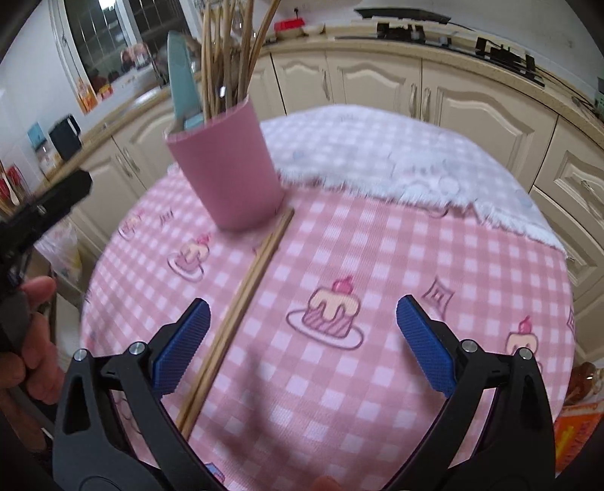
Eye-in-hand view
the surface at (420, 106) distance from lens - 56.8 centimeters.
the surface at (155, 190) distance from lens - 31.4 centimeters.
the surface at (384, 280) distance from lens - 16.1 centimeters.
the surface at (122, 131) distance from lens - 71.0 centimeters.
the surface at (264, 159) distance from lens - 19.3 centimeters.
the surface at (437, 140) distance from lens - 25.4 centimeters.
